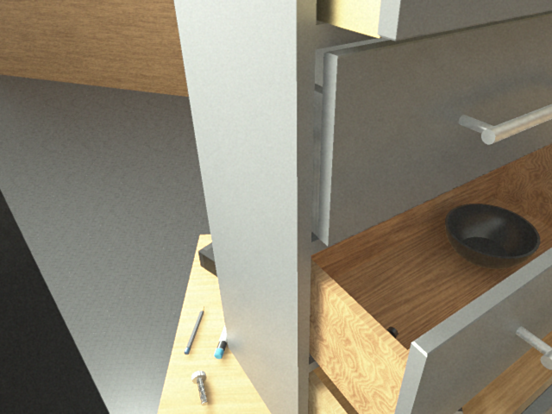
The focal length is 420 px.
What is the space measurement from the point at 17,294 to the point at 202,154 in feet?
2.000

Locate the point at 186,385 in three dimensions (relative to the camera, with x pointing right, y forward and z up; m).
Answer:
(-0.116, 0.552, -0.234)

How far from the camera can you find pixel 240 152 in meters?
0.328

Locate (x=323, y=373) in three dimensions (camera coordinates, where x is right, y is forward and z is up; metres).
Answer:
(0.055, 0.481, -0.193)

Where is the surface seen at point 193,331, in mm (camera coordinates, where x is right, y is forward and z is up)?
(-120, 615, -182)

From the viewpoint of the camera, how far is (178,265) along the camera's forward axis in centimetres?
200.9

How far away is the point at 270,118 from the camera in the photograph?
267 mm

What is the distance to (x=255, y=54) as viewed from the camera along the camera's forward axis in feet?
0.843

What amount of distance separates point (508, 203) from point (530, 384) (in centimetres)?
24.1

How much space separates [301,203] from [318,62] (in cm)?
22.0

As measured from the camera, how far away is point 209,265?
28.12 inches

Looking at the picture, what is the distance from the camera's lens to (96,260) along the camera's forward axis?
2057 mm

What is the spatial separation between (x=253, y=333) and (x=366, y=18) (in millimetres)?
361

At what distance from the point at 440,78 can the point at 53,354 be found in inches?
37.92

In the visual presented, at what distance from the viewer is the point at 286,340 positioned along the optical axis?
1.242 feet

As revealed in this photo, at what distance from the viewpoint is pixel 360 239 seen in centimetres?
46.4

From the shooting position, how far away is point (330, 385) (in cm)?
50.7

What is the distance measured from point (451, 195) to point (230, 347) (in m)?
0.363
